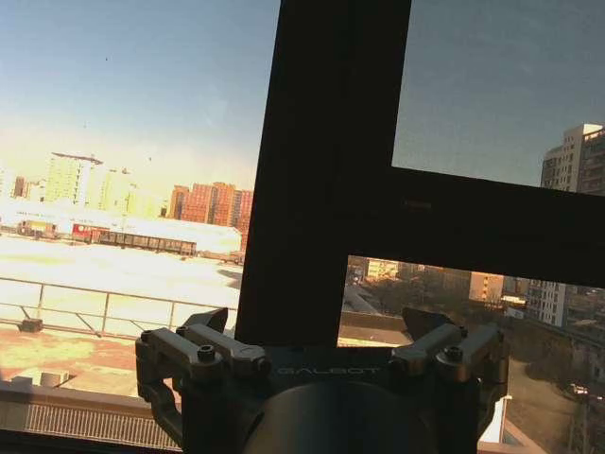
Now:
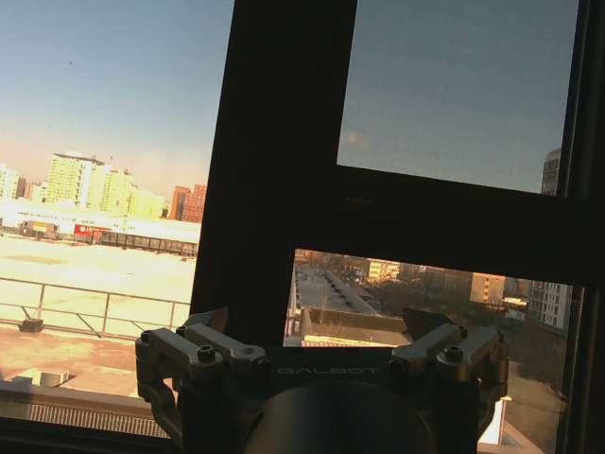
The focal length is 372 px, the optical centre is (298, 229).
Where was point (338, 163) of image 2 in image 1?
[392, 164]
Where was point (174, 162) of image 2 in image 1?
[214, 164]
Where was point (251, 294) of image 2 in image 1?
[302, 303]
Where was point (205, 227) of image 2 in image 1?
[252, 233]
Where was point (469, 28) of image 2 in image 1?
[525, 23]
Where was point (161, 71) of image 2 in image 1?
[200, 68]
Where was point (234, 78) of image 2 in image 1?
[282, 75]
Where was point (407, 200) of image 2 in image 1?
[465, 204]
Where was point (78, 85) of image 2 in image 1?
[113, 83]
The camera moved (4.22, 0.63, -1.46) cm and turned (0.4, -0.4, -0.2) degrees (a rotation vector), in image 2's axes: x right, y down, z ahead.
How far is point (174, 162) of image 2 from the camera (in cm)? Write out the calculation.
Match in image 1: (214, 164)
Lens distortion: small
Without the rotation = (214, 164) rotated by (-0.4, 0.4, 0.2) degrees = (217, 166)
Disparity in x = 217 - 174 = 43 px
Pixels from centre = 217 - 298 = -81 px
Depth = (focal length × move right - pixels from centre × move ahead) / disparity = (372 × 4.22 - (-81) × (-1.46)) / 43 = (1569.84 - 118.26) / 43 = 1451.58 / 43 = 33.8 cm
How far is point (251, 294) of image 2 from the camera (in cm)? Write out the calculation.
Match in image 1: (302, 303)
Lens distortion: small
Without the rotation = (302, 303) rotated by (-0.4, 0.4, 0.2) degrees = (304, 306)
Disparity in x = 304 - 251 = 53 px
Pixels from centre = 304 - 298 = 6 px
Depth = (focal length × move right - pixels from centre × move ahead) / disparity = (372 × 4.22 - 6 × (-1.46)) / 53 = (1569.84 - (-8.76)) / 53 = 1578.6 / 53 = 29.8 cm
